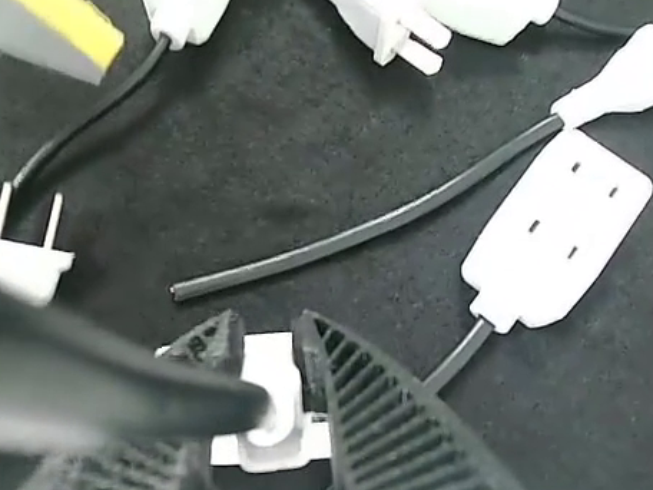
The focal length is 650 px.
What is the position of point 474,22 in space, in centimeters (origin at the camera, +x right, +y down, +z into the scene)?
(4.5, -6.8, 20.0)

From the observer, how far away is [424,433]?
0.096 meters

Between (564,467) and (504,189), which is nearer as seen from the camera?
(564,467)

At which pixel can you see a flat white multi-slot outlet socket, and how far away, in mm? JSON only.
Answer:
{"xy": [559, 229], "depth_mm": 171}

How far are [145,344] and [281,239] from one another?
46mm

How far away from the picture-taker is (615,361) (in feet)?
0.601

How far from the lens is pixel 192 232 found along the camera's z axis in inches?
7.14

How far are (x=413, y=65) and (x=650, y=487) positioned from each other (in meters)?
0.137

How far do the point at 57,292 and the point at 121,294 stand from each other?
1.6 centimetres

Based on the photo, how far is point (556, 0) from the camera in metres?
0.200

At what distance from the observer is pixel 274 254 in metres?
0.182

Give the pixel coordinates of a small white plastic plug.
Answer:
[272,407]

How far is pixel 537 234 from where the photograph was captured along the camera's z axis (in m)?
0.170

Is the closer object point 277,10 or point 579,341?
point 579,341

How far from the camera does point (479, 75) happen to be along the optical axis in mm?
204

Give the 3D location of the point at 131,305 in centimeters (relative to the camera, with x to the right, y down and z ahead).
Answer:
(-5.3, 1.6, 17.4)

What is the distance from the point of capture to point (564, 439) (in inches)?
6.92

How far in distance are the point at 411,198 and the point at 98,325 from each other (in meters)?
0.094
